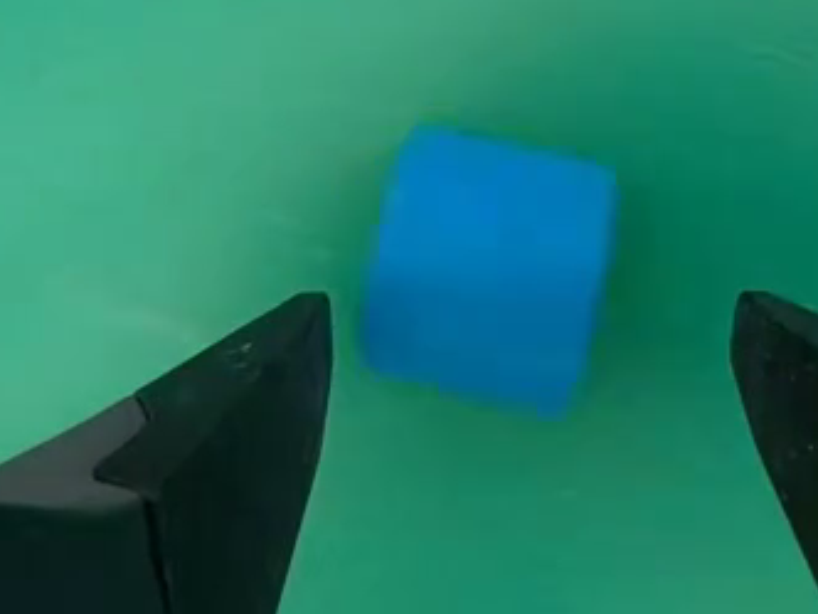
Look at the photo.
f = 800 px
Question: Tell me the distance from the camera to the blue cube.
Answer: 107 mm

Question: What's the blue cube's width?
Answer: 31 mm

